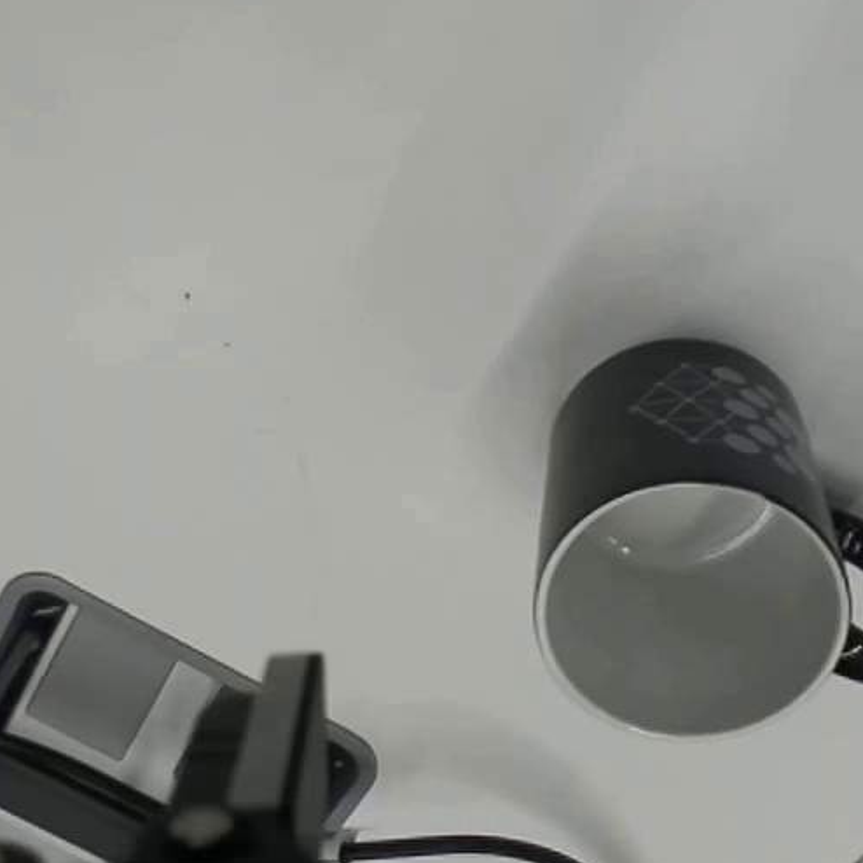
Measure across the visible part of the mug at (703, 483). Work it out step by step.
True span: about 12.1 cm
Endpoints: (665, 339), (767, 719)
Apparent span = sqrt((767 - 665)^2 + (719 - 339)^2) = 393 px
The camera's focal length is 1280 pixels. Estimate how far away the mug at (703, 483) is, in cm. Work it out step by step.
Depth = focal length * true span / apparent span = 1280 * 12.1 / 393 = 39.4 cm
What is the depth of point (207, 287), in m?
0.421
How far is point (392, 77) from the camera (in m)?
0.380
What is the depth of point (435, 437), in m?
0.438
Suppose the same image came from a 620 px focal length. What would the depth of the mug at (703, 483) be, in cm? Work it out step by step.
Depth = focal length * true span / apparent span = 620 * 12.1 / 393 = 19.1 cm
